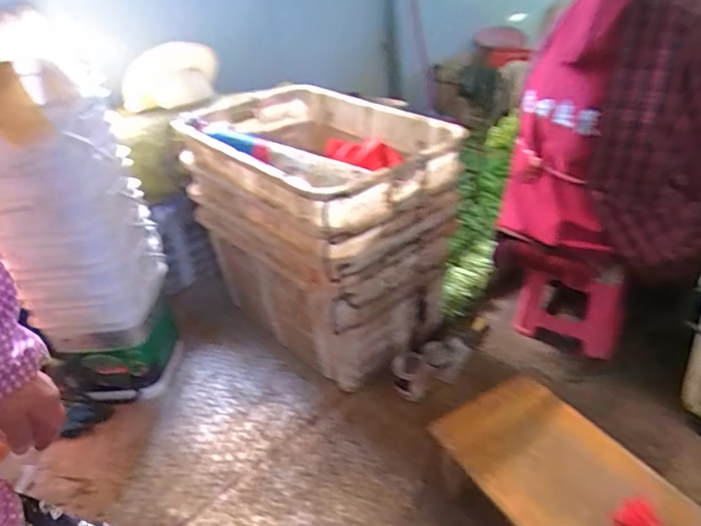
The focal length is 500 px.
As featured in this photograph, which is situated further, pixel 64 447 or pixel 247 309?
pixel 247 309

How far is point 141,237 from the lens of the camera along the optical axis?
1.223 metres

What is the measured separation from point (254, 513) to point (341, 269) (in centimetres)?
55.1

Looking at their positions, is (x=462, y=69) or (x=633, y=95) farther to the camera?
(x=462, y=69)

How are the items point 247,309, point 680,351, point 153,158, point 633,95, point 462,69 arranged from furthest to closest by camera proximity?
1. point 462,69
2. point 247,309
3. point 153,158
4. point 680,351
5. point 633,95

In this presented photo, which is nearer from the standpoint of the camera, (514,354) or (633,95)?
(633,95)

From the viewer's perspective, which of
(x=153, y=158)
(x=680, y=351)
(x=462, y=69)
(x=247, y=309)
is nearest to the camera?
(x=680, y=351)

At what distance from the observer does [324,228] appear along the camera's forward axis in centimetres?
96.0

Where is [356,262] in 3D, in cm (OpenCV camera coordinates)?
(1.2, -0.1, 100.3)

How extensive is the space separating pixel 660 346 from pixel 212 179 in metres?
1.186

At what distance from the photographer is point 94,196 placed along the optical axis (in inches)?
41.30

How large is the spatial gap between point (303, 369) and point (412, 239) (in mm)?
515

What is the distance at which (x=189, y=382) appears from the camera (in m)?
1.375

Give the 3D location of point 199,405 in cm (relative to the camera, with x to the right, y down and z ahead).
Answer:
(-40.2, 37.9, 131.6)

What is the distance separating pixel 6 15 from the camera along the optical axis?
4.557 ft

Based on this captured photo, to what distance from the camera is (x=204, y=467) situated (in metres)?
1.142

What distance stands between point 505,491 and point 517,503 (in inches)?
1.08

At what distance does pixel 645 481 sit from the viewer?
2.710 feet

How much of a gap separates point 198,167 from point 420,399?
31.44 inches

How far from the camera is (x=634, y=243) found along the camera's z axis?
1041 mm

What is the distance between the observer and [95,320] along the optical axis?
1.154 m

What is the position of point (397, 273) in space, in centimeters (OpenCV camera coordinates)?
(10.7, 2.5, 111.9)

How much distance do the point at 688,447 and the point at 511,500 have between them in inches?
20.21
